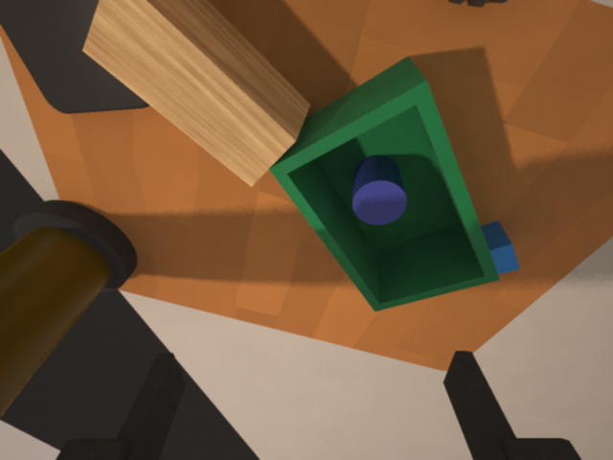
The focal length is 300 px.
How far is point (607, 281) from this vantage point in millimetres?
215

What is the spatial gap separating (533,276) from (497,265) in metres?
0.058

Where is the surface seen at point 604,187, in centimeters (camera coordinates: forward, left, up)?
(17.3, -17.2, 2.5)

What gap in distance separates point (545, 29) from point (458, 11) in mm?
39

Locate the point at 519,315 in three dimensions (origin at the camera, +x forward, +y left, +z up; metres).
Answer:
(0.249, -0.177, -0.071)

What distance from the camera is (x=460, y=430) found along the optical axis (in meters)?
0.403

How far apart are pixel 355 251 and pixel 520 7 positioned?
0.446ft

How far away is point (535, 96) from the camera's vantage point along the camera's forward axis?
0.149m

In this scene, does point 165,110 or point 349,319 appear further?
point 349,319

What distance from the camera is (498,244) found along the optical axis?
0.182m

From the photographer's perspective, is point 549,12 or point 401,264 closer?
point 549,12

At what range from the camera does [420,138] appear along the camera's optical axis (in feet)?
0.545

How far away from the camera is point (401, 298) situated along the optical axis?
0.179m

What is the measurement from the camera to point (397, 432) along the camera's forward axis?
1.427 feet

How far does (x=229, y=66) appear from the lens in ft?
0.391

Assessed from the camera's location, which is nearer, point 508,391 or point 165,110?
point 165,110

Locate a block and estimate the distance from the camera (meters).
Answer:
[200,79], 0.115 meters

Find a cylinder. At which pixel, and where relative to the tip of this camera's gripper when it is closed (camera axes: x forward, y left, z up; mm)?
(378,191), offset (45, -35, 70)

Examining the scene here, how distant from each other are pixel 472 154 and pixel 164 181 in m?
0.199

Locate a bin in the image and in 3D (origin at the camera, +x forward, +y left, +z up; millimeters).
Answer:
[430,216], at (197, -81, 9)
